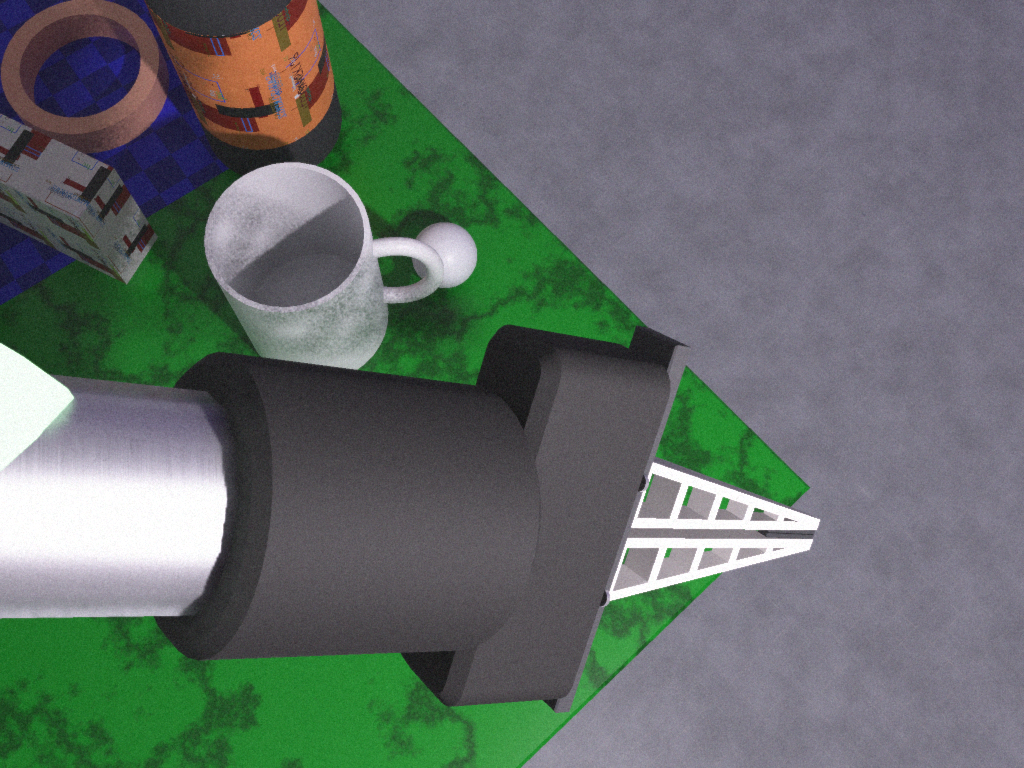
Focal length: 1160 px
Operator: depth from camera for the spot at pixel <131, 44>
[inches] Return JSON.
Robot: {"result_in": 30.1}
Operator: Q: distance between the spot at pixel <276, 77> and the ball at <451, 252>, in inches? Return JSON.
Robot: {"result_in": 5.5}
Operator: how far away is the spot at pixel <85, 599> from the camera in this shot
[inches] Return JSON.
Robot: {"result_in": 8.7}
Operator: Is the spot at pixel <544, 529> at a shallower depth than the ball at <451, 252>? Return JSON.
Robot: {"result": true}
